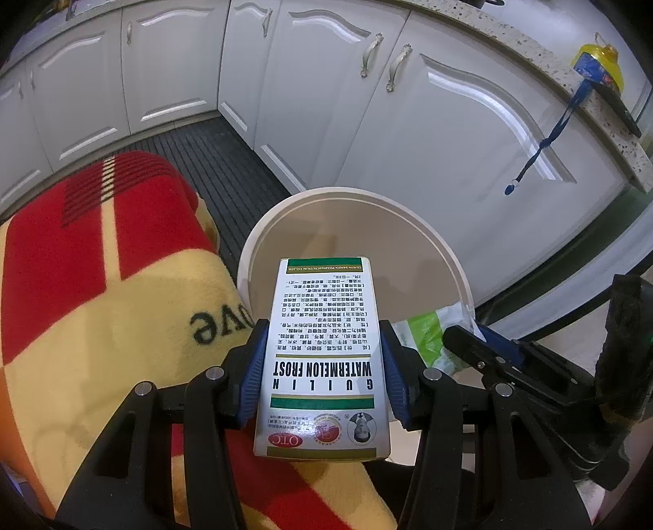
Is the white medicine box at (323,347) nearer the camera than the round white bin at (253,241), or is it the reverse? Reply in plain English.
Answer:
Out of the white medicine box at (323,347) and the round white bin at (253,241), closest to the camera is the white medicine box.
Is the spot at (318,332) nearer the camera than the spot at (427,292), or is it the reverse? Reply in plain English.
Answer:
Out of the spot at (318,332) and the spot at (427,292), closest to the camera is the spot at (318,332).
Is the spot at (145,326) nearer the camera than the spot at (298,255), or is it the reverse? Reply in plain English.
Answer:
Out of the spot at (145,326) and the spot at (298,255), closest to the camera is the spot at (145,326).
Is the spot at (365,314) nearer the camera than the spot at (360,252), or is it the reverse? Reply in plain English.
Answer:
Out of the spot at (365,314) and the spot at (360,252), closest to the camera is the spot at (365,314).
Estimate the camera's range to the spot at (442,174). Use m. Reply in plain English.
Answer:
Relative to the camera, the spot at (442,174) sits at a depth of 0.390 m.
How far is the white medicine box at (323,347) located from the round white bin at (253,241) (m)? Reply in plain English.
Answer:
The Euclidean distance from the white medicine box at (323,347) to the round white bin at (253,241) measures 0.156 m.
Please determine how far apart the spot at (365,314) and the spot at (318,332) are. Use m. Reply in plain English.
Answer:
Taking depth into account, the spot at (365,314) and the spot at (318,332) are 0.023 m apart.
